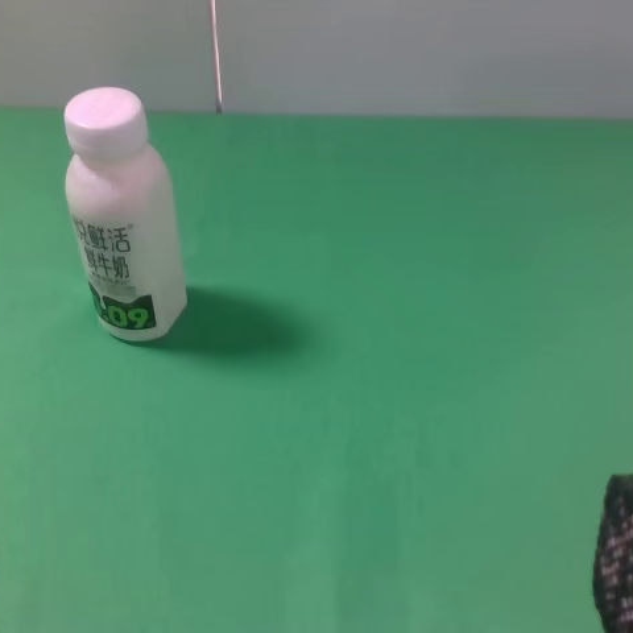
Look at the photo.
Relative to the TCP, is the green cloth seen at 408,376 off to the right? yes
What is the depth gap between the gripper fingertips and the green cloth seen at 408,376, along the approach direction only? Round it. 33 cm
